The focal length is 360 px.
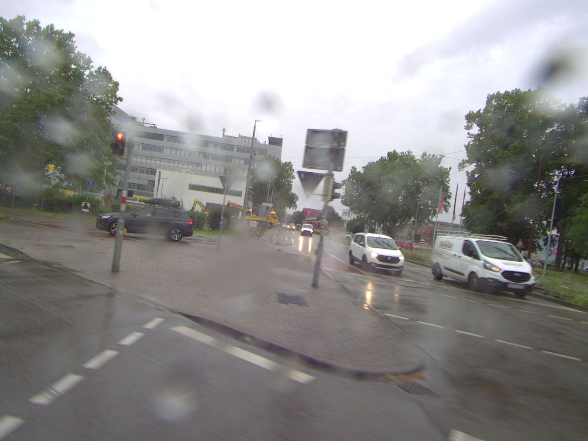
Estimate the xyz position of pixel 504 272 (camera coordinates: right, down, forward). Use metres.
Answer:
(7.29, 1.75, 12.71)

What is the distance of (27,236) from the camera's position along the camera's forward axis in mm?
12288

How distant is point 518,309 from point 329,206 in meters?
6.09

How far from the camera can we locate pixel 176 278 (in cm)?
859

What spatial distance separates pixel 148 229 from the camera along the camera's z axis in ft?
58.6

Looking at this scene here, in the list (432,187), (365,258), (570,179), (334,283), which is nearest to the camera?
(334,283)

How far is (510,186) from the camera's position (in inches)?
1808

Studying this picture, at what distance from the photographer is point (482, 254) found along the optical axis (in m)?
13.5

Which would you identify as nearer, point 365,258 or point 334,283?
point 334,283

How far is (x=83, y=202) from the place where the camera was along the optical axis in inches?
1000

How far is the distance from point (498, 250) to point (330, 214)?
8691 mm

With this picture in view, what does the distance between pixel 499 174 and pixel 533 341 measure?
50809 millimetres

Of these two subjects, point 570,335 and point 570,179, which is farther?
point 570,179

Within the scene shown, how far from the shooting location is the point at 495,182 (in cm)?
5015

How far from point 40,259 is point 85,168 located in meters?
28.2

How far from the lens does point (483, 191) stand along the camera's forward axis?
51.4 meters

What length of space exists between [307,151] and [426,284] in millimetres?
7029

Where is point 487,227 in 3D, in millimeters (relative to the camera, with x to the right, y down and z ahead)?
(26513, 957, 50447)

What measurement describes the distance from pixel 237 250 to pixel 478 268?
11.0 meters

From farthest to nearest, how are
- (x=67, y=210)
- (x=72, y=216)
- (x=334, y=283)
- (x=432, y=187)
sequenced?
1. (x=432, y=187)
2. (x=67, y=210)
3. (x=72, y=216)
4. (x=334, y=283)

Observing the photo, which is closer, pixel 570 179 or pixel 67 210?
pixel 67 210

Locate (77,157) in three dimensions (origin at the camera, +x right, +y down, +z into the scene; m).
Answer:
(-22.19, -6.25, 36.84)

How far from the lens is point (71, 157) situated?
30882 millimetres
